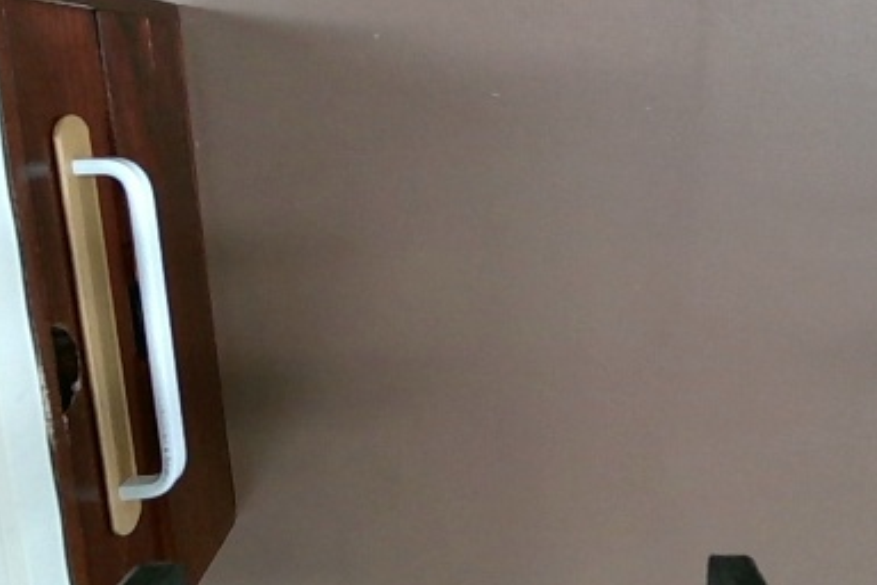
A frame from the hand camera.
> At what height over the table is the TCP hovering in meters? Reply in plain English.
The tips are 0.412 metres up.
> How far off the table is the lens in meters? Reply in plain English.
It's 0.560 metres up.
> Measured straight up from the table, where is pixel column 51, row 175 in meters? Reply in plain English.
It's 0.170 metres up.
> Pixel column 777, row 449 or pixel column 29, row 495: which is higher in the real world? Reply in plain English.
Pixel column 29, row 495 is higher.
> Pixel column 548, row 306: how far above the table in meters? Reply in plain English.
Its height is 0.000 metres.
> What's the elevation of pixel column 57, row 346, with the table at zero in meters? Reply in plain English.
Its height is 0.187 metres.
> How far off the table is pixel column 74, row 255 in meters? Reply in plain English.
It's 0.167 metres up.
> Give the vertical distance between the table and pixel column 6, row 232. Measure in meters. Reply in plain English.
It's 0.210 metres up.
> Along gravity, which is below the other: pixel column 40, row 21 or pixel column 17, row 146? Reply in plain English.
It's pixel column 40, row 21.
